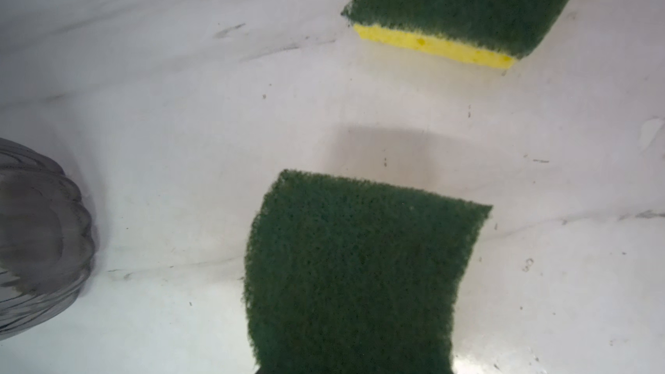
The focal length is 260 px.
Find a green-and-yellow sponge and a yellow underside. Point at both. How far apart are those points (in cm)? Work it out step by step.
Green-and-yellow sponge: pixel (488, 31), depth ≈ 8.8 cm
Yellow underside: pixel (428, 43), depth ≈ 10.1 cm
Offset in the image plane ≈ 1.7 cm
Depth offset = 10.1 − 8.8 = 1.3 cm
Straight-line distance = √(offset in the image plane² + depth offset²) = √(1.7² + 1.3²) = 2.1 cm
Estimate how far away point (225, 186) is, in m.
0.135
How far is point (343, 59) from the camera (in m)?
0.117
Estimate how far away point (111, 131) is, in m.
0.146
